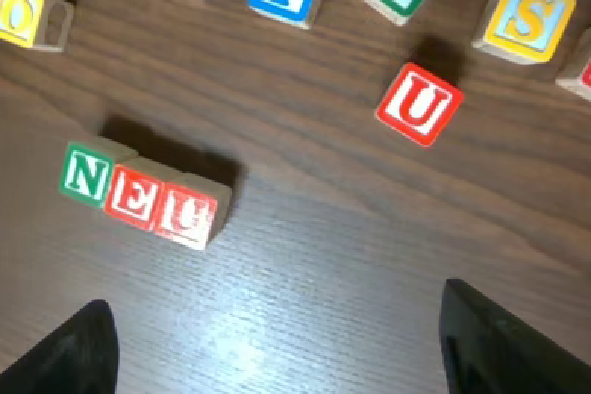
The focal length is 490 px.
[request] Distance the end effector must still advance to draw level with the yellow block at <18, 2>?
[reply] ~20.3 centimeters.
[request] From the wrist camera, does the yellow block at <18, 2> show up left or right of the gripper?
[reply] Left.
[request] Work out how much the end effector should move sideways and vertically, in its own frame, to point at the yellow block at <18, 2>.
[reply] Left: 13.4 centimeters, up: 3.3 centimeters.
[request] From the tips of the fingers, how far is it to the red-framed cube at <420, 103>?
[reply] ~16.2 centimeters.
